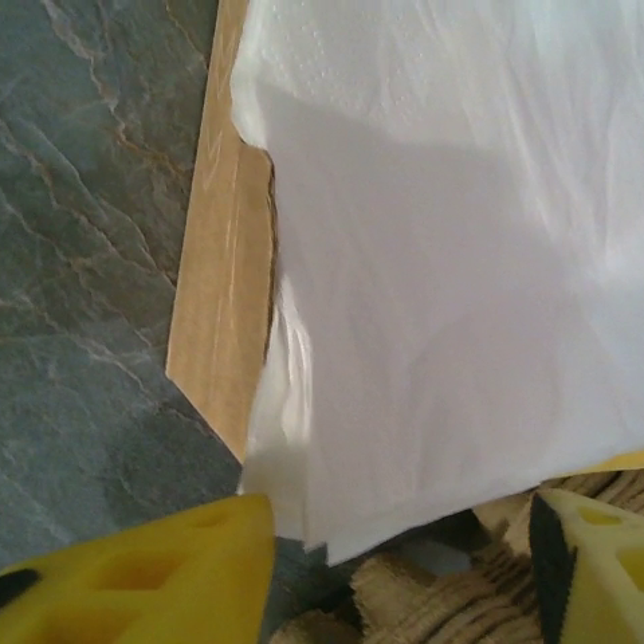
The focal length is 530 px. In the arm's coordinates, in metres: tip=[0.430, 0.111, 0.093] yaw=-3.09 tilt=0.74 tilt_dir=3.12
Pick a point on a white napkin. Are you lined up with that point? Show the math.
White napkin: pixel (513, 177)
Going straight down, the gripper lands at: (362, 484)
Offset right in the picture ~ 0.071 m
Offset up in the picture ~ 0.042 m
Picture right, in the arm's axes = (cos(yaw), sin(yaw)) = (cos(-3.09), sin(-3.09)) = (-0.999, -0.052)
Picture up, in the arm's axes = (-sin(yaw), cos(yaw)) = (0.052, -0.999)
Move = offset right * picture right + offset up * picture up = 0.071 * (-0.999, -0.052) + 0.042 * (0.052, -0.999) = (-0.069, -0.046) m
New position = tip + move = (0.430, 0.111) + (-0.069, -0.046) = (0.361, 0.065) m
Length of the move = sqrt((-0.069)**2 + (-0.046)**2) = 0.083 m
Lined up (within 0.02 m)? 0.083 >= 0.02, so no
